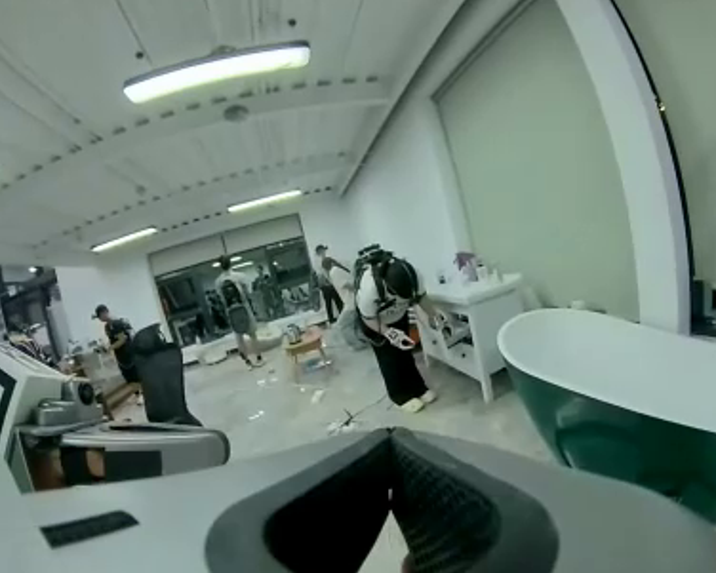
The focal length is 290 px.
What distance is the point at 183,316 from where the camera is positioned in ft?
14.583

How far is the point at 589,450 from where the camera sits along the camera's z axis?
2.581 feet

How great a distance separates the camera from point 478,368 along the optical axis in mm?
1817

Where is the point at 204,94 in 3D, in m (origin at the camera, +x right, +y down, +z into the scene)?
(-1.333, -1.608, 2.075)

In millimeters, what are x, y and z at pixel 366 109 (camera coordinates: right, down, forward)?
(60, -2082, 3089)

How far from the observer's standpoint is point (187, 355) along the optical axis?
5351mm

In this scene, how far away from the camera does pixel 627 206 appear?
0.966 m

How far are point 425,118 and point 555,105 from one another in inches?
52.00

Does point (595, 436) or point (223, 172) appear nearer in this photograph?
point (595, 436)

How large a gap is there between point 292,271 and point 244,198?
1368mm

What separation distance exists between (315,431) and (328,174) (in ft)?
12.337

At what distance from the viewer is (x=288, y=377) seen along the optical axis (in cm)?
347.7

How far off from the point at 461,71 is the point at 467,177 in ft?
2.982

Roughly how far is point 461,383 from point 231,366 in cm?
400.3

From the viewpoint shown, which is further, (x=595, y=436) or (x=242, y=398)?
(x=242, y=398)

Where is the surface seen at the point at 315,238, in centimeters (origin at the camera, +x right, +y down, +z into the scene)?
(-68.2, -74.8, 453.2)

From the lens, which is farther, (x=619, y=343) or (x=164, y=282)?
(x=164, y=282)

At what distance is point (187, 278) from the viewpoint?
14.426ft

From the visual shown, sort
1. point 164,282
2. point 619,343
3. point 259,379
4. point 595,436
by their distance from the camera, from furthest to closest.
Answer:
1. point 164,282
2. point 259,379
3. point 619,343
4. point 595,436

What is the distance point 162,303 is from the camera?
4.347 m

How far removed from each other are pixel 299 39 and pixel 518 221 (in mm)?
2106

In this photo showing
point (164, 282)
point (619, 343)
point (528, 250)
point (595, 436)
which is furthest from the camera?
point (164, 282)

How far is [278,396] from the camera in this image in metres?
2.974
